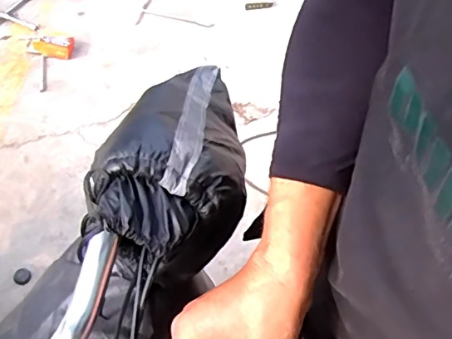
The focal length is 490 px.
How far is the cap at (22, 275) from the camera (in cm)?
130.1
